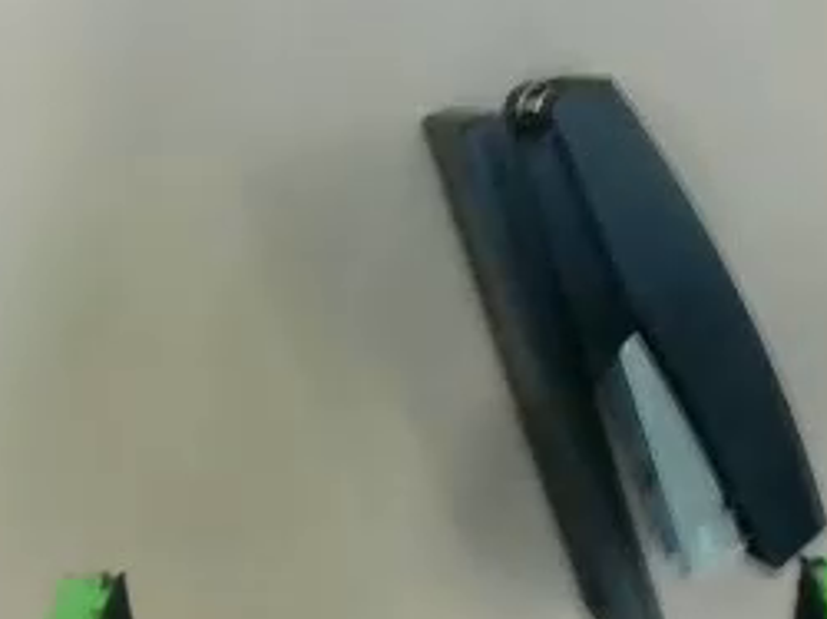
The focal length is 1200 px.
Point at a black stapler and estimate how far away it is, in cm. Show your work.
Position in the image: (659, 428)
Edges: (513, 398), (748, 318)
Span in pixels = sqrt((748 - 513)^2 + (398 - 318)^2) = 248 px
Actual span: about 5.0 cm
Depth = focal length * actual span / span in pixels = 1200 * 5.0 / 248 = 24.2 cm
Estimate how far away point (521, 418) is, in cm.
24.8
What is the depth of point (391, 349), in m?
0.246
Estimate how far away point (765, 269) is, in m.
0.256
